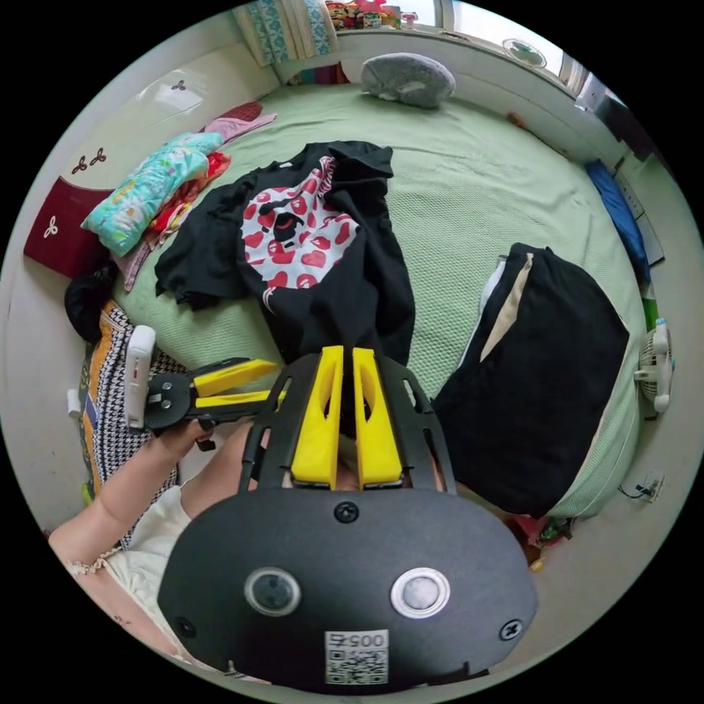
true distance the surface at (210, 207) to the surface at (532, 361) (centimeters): 71.8
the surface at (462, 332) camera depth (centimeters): 29.9
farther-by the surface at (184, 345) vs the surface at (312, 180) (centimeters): 8.3
